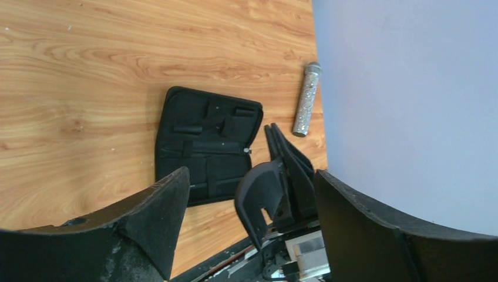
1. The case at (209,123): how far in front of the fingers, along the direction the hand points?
About 9.7 in along the axis.
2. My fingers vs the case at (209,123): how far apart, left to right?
It comes to 3.2 in left.
